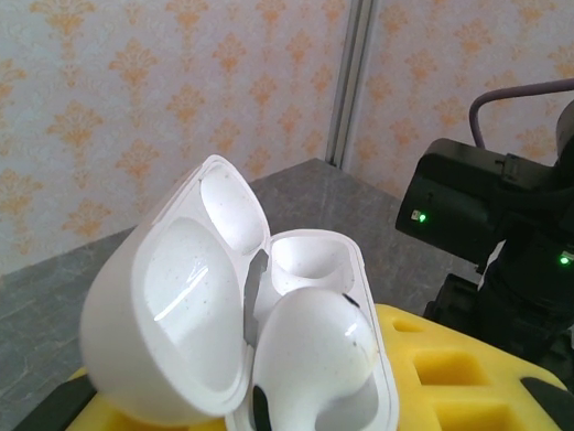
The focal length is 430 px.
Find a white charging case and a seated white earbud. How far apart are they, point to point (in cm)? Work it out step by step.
White charging case: at (165, 353), depth ≈ 5.0 cm
Seated white earbud: at (315, 358), depth ≈ 5.2 cm
Offset in the image plane ≈ 1.8 cm
Depth offset = 5.2 - 5.0 = 0.2 cm
Straight-line distance = √(offset in the image plane² + depth offset²) = √(1.8² + 0.2²) = 1.8 cm
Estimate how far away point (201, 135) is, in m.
0.619
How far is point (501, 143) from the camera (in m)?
0.676
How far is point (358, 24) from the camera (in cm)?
76.0
